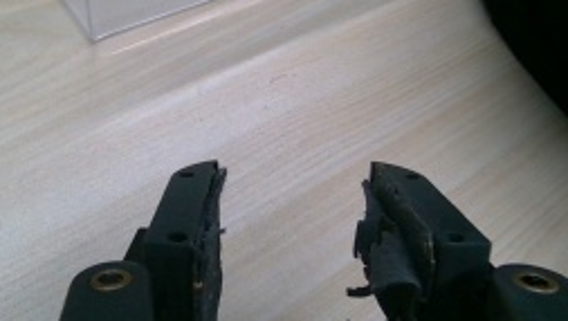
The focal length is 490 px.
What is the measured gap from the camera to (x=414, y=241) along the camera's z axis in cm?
8.5

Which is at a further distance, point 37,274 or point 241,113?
point 241,113

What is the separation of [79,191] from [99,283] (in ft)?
0.295

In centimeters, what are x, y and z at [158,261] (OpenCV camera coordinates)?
(-2.0, 1.6, 7.6)

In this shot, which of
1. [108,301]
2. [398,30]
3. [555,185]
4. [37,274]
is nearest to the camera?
[108,301]

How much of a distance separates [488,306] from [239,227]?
0.318ft

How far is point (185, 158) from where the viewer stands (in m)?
0.168

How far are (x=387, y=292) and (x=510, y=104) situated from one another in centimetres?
16.8

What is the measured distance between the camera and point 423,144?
19.7 centimetres

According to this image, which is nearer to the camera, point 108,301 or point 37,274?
point 108,301

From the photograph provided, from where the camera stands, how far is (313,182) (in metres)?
0.175

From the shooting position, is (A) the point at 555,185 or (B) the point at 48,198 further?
(A) the point at 555,185

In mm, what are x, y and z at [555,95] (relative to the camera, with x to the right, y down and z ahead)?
(123, -29, 229)

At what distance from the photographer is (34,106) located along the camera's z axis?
16.4 cm

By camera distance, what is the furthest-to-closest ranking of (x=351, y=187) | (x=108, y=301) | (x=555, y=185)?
(x=555, y=185)
(x=351, y=187)
(x=108, y=301)

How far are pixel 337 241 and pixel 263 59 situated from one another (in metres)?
0.081

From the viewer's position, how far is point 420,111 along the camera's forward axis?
0.676 ft

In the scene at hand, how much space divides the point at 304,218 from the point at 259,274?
2.6 cm

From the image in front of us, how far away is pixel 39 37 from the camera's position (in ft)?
0.586

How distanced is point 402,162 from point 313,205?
0.043 m

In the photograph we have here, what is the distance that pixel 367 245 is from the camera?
0.098 meters

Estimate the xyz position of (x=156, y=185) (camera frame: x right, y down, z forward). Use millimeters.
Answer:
(-43, 8, 160)

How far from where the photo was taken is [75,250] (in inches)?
5.60
